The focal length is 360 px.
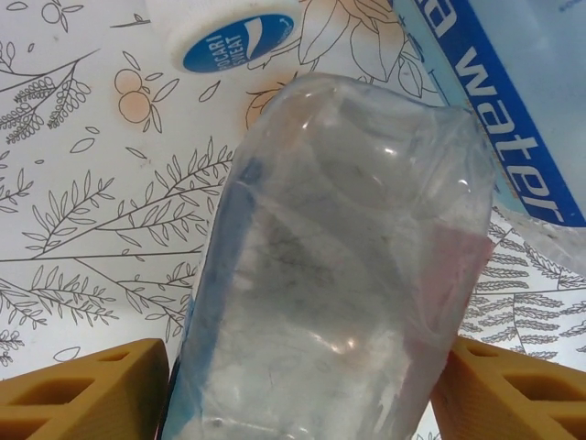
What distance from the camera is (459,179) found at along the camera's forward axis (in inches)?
3.68

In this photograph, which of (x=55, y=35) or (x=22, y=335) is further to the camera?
(x=22, y=335)

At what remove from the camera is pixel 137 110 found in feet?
0.37

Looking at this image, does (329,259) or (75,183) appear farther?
(75,183)

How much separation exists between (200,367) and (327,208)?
0.05m

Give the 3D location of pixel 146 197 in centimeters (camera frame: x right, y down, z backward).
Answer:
(-4.7, -0.7, -11.7)

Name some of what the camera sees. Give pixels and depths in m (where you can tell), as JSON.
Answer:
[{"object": "table", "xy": [83, 203], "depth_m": 0.119}, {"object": "cap", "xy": [224, 31], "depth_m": 0.068}, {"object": "clear crushed bottle", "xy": [339, 258]}]

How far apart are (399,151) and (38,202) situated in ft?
0.39

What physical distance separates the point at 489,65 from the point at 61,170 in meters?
0.12

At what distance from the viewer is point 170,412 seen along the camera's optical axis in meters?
0.09

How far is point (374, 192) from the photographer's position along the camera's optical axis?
0.10 m

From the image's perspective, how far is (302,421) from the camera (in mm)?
85

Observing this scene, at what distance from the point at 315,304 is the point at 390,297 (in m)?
0.02

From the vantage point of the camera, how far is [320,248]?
0.318 feet

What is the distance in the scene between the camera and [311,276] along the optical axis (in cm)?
9.5

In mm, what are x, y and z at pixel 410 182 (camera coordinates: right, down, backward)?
(32, -10, -95)

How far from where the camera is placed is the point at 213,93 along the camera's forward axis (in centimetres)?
10.9
